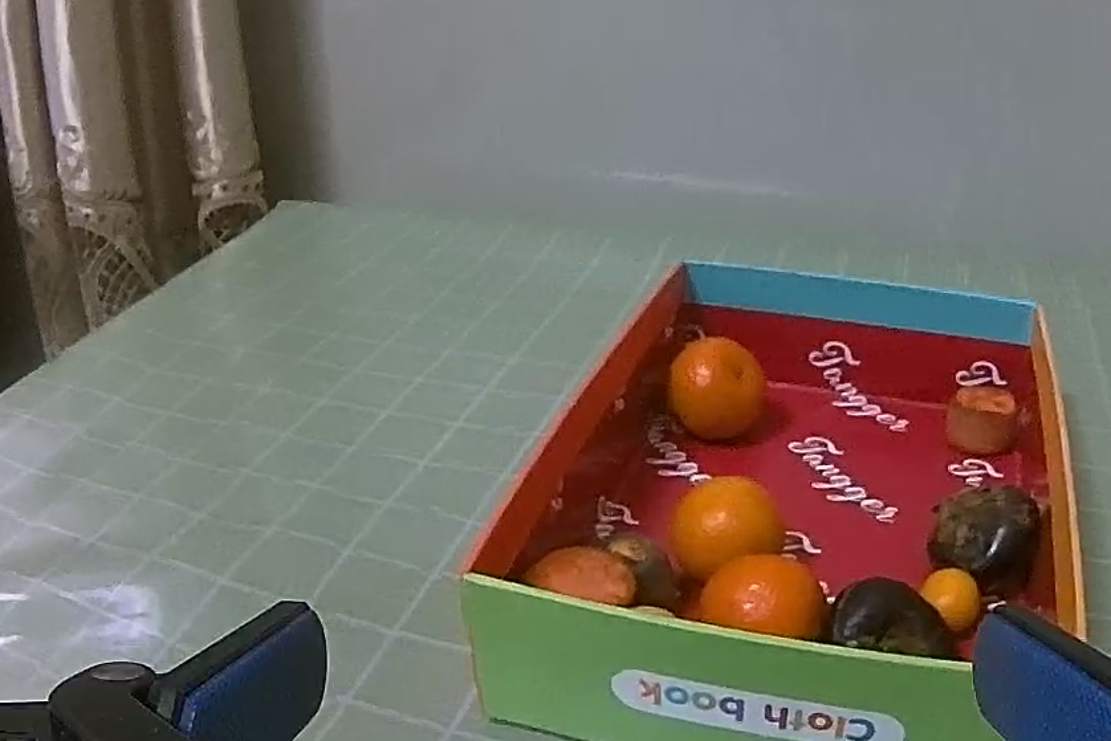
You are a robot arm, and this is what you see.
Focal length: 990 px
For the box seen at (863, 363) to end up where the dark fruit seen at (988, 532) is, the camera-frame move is 0.016 meters right, 0.056 meters down and 0.126 meters back.
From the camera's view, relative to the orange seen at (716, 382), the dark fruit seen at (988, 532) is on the right.
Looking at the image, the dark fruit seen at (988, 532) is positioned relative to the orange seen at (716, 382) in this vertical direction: down.
